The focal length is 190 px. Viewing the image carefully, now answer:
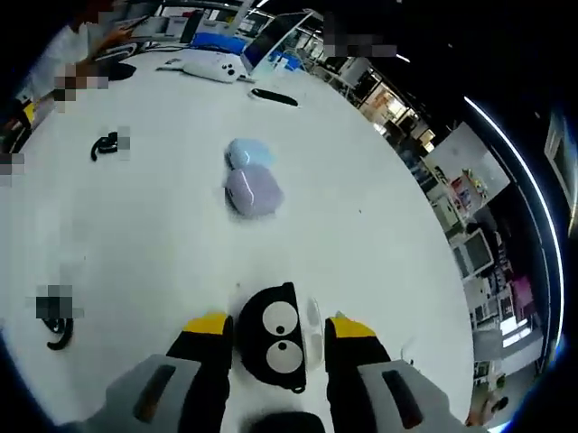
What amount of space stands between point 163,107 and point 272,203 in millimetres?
227

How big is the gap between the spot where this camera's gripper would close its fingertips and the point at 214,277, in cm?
6.4

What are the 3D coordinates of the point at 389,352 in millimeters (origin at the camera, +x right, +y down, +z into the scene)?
(128, 147, 165)

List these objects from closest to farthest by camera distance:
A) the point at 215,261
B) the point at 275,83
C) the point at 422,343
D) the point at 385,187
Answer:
the point at 215,261
the point at 422,343
the point at 385,187
the point at 275,83

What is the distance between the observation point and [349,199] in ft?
0.898

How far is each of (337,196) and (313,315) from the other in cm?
17.0

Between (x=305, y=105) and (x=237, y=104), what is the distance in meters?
0.241

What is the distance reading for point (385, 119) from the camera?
4.148 metres

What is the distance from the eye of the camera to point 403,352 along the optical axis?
0.173 meters

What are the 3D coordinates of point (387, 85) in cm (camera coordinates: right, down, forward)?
(294.5, -399.3, 355.1)

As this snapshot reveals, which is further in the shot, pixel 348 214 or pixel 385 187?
pixel 385 187

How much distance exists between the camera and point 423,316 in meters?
0.229

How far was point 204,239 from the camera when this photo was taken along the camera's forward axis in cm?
14.3

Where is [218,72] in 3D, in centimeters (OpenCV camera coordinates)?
(-13.7, -33.7, 29.1)

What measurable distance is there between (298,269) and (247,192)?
8.2 cm

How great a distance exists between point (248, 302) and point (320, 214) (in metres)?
0.143

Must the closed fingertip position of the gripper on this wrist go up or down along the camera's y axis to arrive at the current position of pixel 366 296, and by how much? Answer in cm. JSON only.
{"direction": "down", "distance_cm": 2.1}

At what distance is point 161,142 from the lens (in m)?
0.167

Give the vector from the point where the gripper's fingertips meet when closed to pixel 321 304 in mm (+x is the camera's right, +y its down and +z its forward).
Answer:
(24, 13, 33)

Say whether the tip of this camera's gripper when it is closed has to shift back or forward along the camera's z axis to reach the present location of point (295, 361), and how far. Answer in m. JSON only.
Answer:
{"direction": "back", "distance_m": 0.036}

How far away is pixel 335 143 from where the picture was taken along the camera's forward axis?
0.370 metres

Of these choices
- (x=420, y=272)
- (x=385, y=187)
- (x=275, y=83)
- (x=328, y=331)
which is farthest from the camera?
(x=275, y=83)

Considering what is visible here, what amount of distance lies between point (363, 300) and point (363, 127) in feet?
2.361

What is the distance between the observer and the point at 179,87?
242 mm

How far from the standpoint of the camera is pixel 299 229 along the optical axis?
0.194 metres

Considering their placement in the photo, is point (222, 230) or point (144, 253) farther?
point (222, 230)

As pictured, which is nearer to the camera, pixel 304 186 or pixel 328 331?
pixel 328 331
